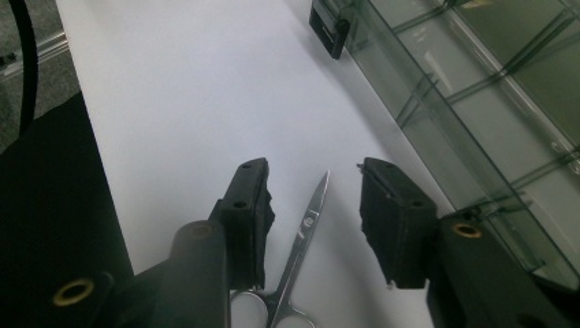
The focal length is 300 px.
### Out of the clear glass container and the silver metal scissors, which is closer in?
The silver metal scissors

